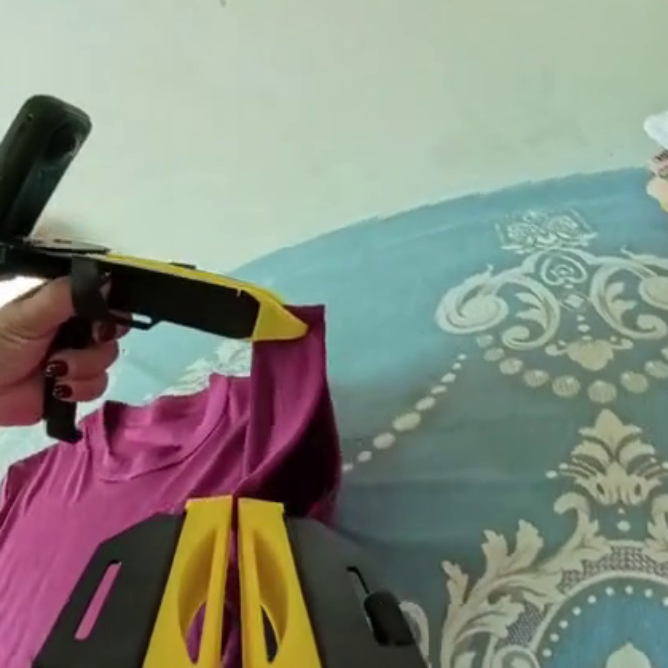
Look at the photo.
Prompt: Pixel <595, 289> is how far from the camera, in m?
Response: 0.426

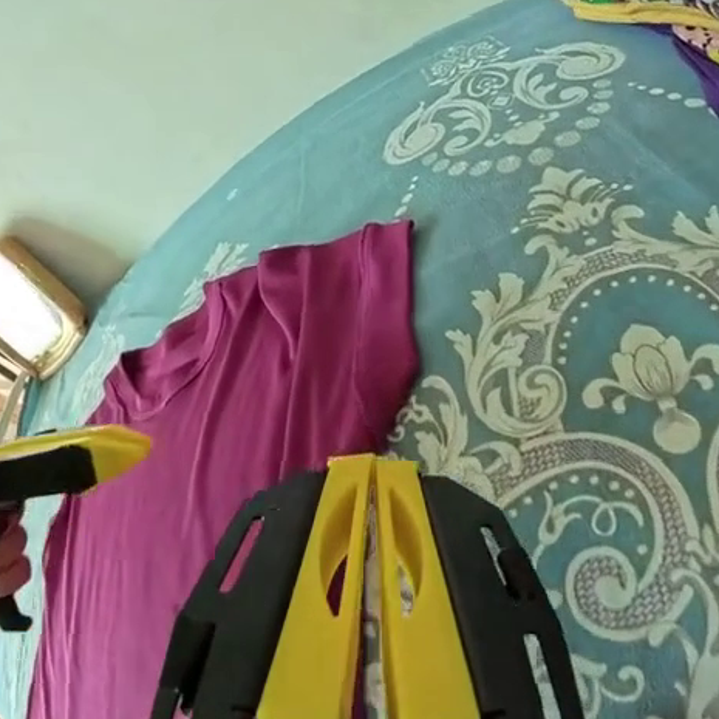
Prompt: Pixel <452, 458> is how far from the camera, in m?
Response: 0.223

